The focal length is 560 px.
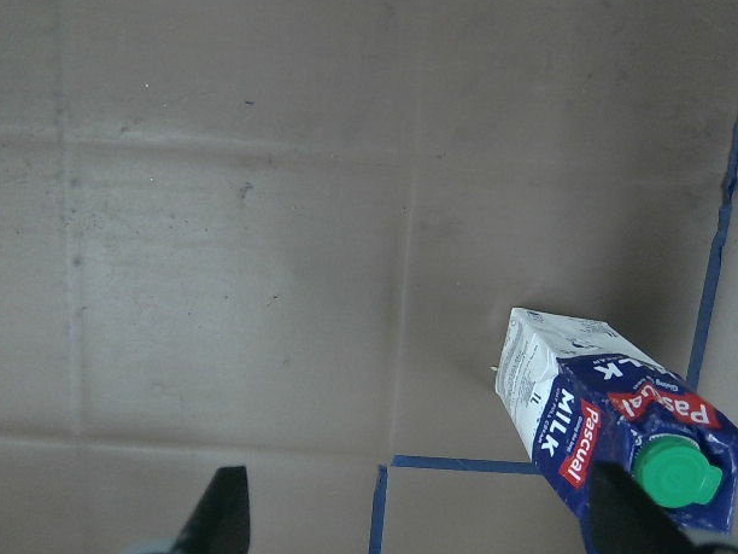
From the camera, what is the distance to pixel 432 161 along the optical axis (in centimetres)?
40.3

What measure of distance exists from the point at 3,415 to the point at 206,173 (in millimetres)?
256

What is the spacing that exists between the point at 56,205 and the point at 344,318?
227 millimetres

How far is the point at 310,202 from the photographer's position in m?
0.410

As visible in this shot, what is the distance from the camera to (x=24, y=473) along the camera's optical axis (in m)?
0.456

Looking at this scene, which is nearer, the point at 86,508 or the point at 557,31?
the point at 557,31

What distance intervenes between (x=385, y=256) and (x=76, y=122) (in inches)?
9.50

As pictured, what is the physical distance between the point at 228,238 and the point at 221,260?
0.018 meters

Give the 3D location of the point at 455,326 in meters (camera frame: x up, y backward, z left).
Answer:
(-0.038, -0.429, -0.066)

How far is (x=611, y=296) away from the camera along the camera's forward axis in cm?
42.3

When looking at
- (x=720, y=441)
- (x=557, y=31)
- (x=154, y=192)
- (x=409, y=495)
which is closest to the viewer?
(x=720, y=441)

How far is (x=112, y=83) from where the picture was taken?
39.4 centimetres

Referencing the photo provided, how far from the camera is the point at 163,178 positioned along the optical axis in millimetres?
407

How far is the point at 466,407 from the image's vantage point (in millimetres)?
442

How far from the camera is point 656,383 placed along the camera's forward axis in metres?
0.279

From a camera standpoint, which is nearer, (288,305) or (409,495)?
(288,305)

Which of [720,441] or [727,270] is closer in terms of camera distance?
[720,441]

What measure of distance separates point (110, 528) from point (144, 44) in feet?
1.254

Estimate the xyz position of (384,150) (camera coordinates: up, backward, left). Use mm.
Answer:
(92, -402, -11)

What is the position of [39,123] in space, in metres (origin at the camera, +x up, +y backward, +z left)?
(0.110, -0.400, 0.236)

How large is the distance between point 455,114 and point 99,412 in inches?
14.06

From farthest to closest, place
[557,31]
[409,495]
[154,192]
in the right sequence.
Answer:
[409,495], [154,192], [557,31]

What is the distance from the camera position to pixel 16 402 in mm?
444
